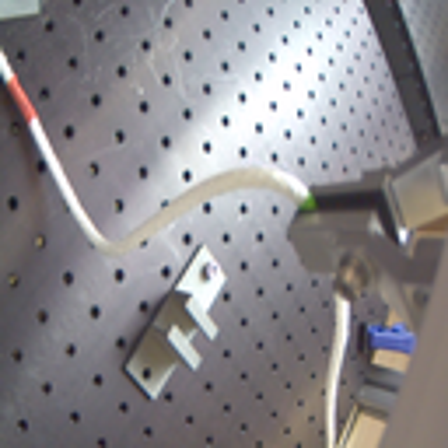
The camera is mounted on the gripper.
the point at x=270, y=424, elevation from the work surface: 0 millimeters
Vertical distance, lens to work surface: 234 millimeters
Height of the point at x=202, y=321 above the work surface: 28 millimeters
